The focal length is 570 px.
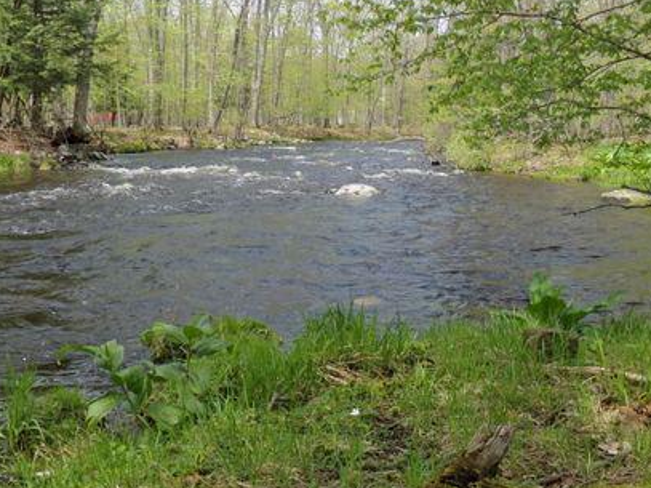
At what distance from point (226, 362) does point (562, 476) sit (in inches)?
79.1

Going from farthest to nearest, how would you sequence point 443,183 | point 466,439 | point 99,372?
point 443,183, point 99,372, point 466,439

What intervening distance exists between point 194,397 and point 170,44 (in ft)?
140

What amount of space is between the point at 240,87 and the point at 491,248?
32713 millimetres

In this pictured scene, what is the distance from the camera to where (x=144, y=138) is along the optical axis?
2695cm

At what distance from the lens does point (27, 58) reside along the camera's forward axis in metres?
17.3

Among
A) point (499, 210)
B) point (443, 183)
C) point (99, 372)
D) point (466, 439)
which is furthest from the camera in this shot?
point (443, 183)

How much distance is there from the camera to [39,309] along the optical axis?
5.39 m

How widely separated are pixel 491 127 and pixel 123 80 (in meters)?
24.8

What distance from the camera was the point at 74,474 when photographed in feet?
8.05

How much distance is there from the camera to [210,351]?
3.38 metres

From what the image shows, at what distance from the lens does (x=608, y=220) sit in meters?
10.8

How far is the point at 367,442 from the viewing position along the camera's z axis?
2.63m

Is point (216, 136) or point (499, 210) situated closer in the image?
point (499, 210)

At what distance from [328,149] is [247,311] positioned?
2742 centimetres

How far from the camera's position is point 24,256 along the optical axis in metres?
7.31

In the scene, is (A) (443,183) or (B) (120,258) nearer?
(B) (120,258)

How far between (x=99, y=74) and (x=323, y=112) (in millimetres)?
39091

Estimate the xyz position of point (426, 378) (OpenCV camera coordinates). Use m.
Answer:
(0.57, 0.77, 3.40)

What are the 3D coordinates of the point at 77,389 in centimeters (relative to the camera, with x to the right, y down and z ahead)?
(-164, 96, 368)

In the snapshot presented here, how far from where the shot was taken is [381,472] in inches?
93.4

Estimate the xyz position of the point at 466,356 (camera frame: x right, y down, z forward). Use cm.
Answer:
(87, 70, 371)

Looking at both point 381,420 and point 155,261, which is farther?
point 155,261
